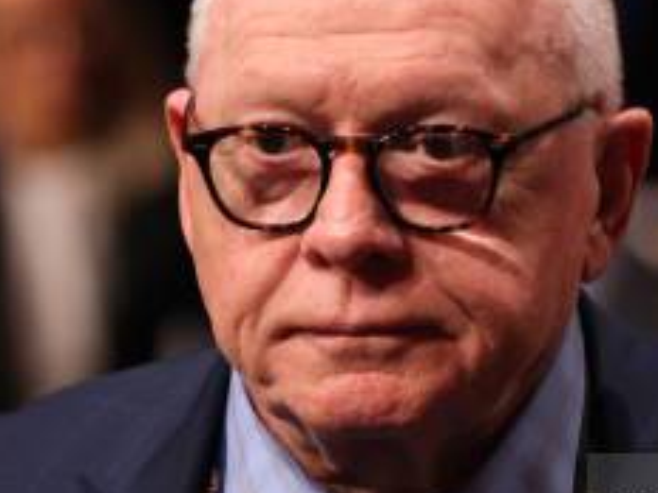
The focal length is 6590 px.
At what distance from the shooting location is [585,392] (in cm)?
540

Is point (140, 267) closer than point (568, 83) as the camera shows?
No

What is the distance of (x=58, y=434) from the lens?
5565 millimetres

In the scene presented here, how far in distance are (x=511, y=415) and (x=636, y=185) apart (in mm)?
255

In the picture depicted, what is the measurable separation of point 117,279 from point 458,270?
217 inches

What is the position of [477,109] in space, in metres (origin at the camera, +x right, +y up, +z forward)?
(0.11, 0.10, 4.91)

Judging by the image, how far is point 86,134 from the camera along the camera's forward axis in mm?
10785

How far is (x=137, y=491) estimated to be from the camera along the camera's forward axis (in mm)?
5333

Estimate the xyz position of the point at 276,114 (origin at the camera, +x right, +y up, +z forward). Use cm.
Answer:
(-4, 10, 491)

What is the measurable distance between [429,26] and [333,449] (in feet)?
1.18

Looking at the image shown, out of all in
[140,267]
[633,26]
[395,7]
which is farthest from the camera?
[633,26]

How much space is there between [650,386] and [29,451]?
20.7 inches

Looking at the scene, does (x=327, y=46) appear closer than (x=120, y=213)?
Yes

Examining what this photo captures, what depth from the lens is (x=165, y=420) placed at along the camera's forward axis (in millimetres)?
5486

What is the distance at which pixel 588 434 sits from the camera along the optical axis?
5.34 meters

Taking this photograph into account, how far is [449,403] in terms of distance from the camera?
16.3 feet

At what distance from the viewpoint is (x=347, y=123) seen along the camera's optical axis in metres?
4.88

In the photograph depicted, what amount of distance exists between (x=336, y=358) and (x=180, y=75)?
289 inches

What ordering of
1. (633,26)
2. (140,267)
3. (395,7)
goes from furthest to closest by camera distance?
(633,26), (140,267), (395,7)

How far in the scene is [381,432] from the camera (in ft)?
16.2

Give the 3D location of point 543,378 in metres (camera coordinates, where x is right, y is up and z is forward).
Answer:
(0.17, -0.11, 5.28)

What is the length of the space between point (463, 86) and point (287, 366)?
258 millimetres
